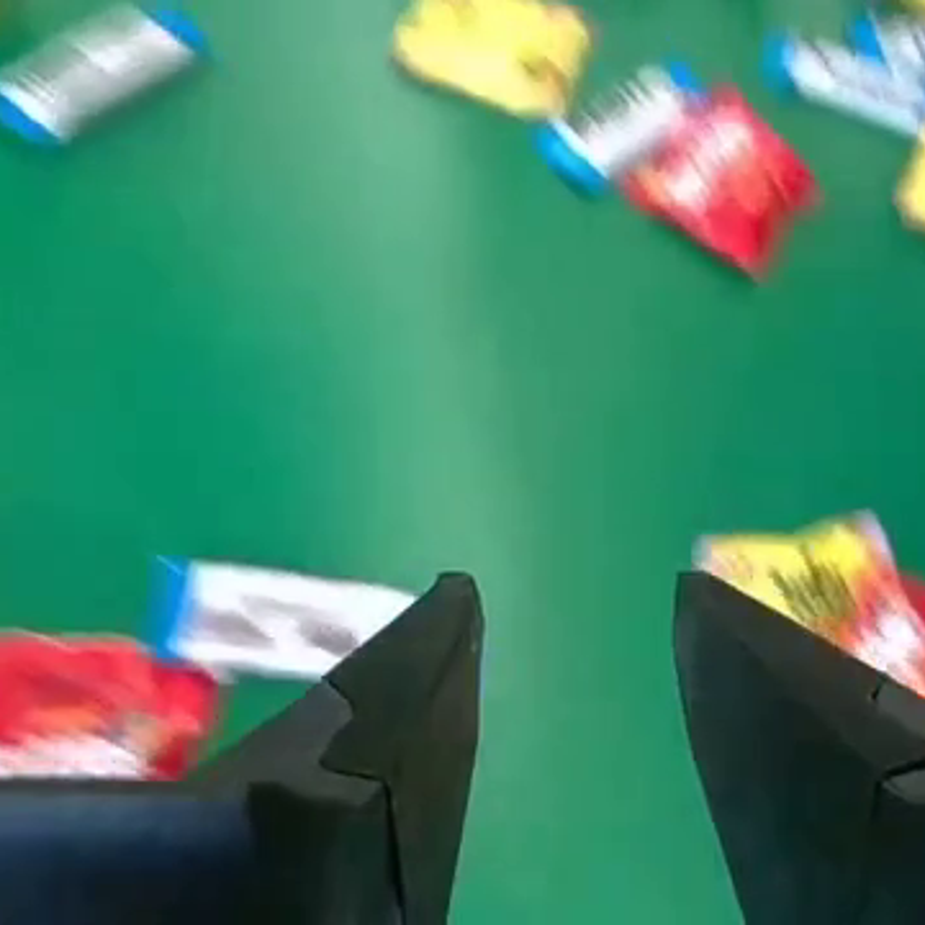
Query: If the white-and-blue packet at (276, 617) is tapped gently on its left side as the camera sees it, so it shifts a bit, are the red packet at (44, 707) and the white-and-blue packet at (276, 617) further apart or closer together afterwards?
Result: further apart
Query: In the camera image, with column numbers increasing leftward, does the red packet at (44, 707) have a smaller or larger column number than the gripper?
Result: larger
